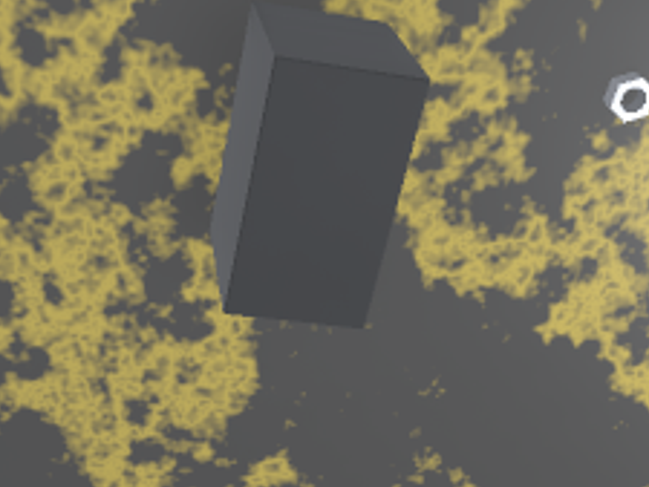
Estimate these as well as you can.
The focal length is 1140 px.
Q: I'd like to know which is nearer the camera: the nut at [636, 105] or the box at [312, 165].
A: box
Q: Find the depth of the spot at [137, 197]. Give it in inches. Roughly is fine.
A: 18
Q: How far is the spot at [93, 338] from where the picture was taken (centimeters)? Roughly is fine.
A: 48
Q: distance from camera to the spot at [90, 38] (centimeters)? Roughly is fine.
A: 42
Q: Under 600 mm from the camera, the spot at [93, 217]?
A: Yes.
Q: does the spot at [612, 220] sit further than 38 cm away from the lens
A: Yes.
